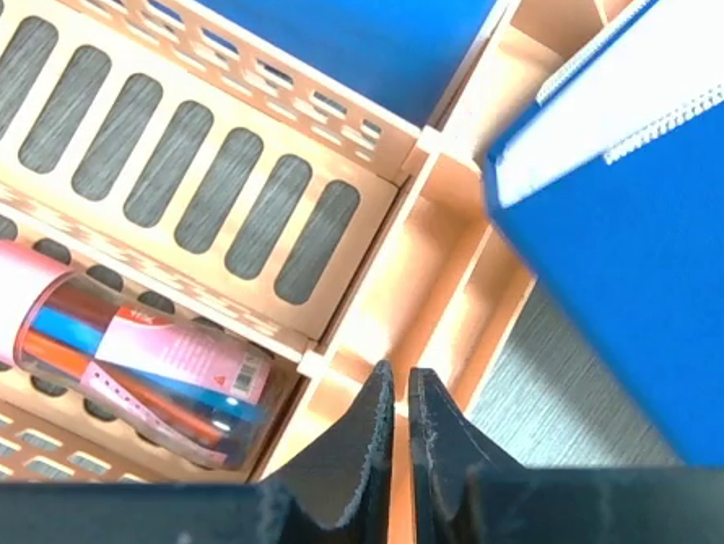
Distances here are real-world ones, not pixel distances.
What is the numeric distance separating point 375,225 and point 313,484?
0.210 metres

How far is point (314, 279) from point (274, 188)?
0.043 meters

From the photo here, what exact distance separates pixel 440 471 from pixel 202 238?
0.215m

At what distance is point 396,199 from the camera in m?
0.285

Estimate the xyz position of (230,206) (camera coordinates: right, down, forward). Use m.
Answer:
(-0.056, -0.028, 0.283)

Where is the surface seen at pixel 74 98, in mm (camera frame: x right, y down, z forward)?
(-120, -72, 280)

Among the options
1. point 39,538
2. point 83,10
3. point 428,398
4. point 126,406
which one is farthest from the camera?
point 83,10

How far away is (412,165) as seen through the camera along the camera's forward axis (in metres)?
0.226

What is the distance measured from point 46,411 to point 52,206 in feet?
0.281

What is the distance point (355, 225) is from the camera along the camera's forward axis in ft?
0.935

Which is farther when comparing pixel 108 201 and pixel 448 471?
pixel 108 201

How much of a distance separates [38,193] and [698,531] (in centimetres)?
29.2

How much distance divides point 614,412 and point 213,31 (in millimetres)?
234

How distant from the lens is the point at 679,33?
0.532 ft

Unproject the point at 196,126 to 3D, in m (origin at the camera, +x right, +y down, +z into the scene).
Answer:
(-0.070, -0.062, 0.284)

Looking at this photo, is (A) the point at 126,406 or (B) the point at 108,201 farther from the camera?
(B) the point at 108,201

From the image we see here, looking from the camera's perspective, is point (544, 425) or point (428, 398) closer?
point (428, 398)

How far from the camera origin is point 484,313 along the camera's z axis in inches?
10.96

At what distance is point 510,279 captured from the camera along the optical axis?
0.275 meters

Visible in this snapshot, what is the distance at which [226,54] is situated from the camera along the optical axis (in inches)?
9.01

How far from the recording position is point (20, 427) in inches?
10.05

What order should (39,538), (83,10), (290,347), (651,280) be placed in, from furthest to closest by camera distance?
(83,10)
(290,347)
(651,280)
(39,538)

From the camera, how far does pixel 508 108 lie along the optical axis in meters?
0.284
